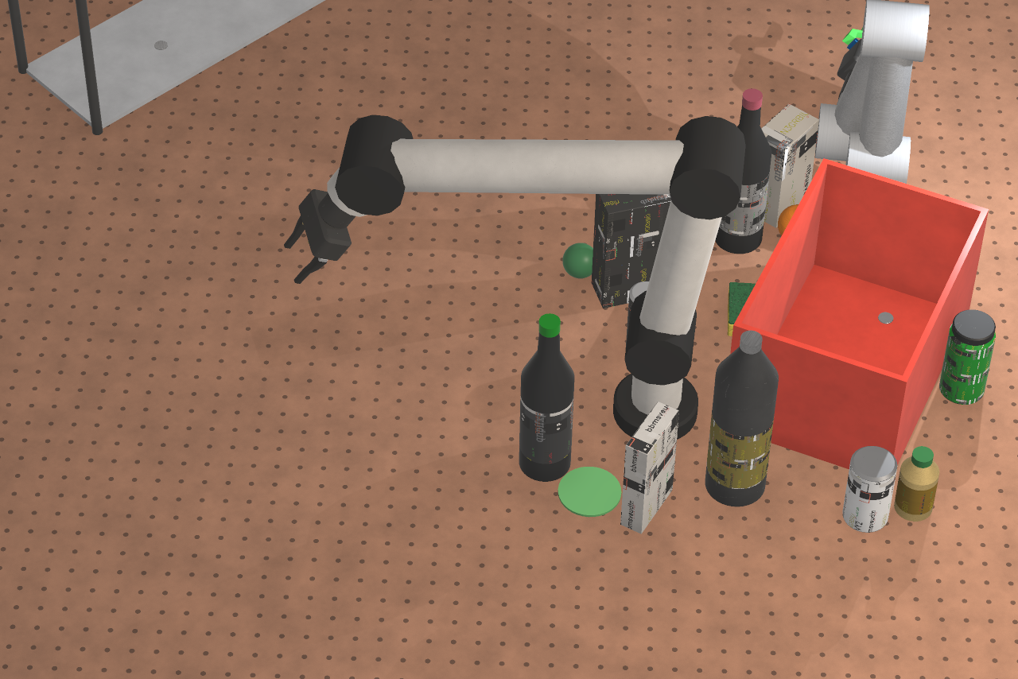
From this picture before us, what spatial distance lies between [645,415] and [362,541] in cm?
46.3

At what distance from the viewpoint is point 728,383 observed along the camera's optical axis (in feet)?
12.882

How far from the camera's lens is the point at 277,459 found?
414.2 cm

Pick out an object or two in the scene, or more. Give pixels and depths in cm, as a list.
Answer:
- can (869, 489): 398.9 cm

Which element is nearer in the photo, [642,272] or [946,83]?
[642,272]

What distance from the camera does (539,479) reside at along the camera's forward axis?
13.509ft

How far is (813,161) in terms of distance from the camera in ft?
14.663

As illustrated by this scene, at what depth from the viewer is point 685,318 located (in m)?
4.016

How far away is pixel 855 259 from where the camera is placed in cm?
437.9

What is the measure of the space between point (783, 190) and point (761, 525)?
24.45 inches

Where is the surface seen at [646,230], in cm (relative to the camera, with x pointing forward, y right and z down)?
(425.9, 20.7, -16.3)

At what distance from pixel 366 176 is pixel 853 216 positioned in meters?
0.843

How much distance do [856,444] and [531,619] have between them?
21.65 inches

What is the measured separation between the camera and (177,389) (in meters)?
4.234

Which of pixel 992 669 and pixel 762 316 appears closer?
pixel 992 669

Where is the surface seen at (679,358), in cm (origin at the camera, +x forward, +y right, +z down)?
(404.4, 24.4, 2.8)

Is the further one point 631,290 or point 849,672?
point 631,290

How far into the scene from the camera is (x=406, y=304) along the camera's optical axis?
14.301 ft
